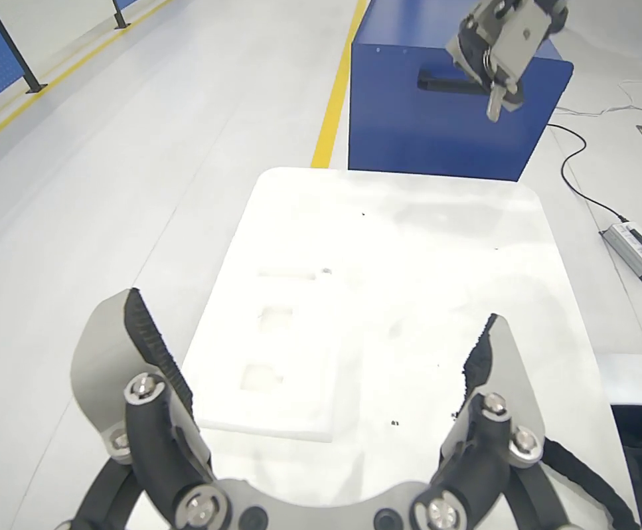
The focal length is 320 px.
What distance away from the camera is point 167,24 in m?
3.45

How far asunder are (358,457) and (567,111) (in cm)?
261.6

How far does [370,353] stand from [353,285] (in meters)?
0.12

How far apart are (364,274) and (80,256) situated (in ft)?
4.77

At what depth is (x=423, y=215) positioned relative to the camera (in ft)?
2.08

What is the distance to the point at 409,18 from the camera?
0.74 m

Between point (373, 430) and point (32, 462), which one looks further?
point (32, 462)

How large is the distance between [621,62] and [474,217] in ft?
10.99

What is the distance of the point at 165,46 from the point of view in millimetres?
3029

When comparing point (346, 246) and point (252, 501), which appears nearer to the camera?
point (252, 501)

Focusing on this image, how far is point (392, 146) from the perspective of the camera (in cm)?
75.4

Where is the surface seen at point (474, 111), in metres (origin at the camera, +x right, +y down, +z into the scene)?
(0.311, -0.310, 0.661)

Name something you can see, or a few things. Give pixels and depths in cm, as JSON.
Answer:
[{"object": "blue cabinet", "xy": [447, 116], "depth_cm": 67.9}]

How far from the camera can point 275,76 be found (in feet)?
8.06

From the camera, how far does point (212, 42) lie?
9.863 ft

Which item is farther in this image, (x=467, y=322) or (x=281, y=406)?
(x=467, y=322)

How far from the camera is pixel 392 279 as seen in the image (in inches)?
21.07

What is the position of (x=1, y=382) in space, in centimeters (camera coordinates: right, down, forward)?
(-114.9, 41.1, 103.5)
